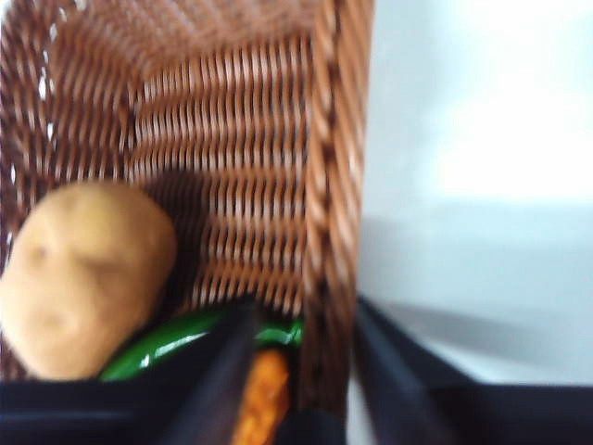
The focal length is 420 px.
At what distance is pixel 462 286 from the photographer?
0.16 metres

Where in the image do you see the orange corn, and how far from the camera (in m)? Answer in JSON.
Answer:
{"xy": [264, 400], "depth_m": 0.147}

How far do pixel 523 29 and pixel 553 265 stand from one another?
88mm

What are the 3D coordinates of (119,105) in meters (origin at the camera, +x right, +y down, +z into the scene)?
(-0.106, -0.067, 0.242)

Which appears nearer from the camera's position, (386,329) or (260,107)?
(386,329)

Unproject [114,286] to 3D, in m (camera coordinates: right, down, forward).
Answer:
(-0.078, 0.027, 0.173)

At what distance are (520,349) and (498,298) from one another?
0.02m

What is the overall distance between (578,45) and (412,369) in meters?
0.13

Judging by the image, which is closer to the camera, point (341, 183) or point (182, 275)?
point (341, 183)

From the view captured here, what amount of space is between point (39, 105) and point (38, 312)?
117 millimetres

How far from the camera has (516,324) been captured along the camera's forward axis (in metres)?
0.15

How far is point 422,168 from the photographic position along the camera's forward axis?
0.574 feet

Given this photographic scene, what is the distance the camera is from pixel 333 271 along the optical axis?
116 mm

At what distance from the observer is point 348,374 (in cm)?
11.6

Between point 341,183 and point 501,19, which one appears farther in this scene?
point 501,19

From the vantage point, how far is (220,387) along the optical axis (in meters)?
0.09

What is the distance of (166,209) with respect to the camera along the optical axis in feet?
0.72

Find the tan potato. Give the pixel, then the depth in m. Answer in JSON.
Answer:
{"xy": [84, 279], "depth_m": 0.167}

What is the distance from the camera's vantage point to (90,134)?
234 mm

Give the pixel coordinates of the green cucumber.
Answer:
(168, 348)
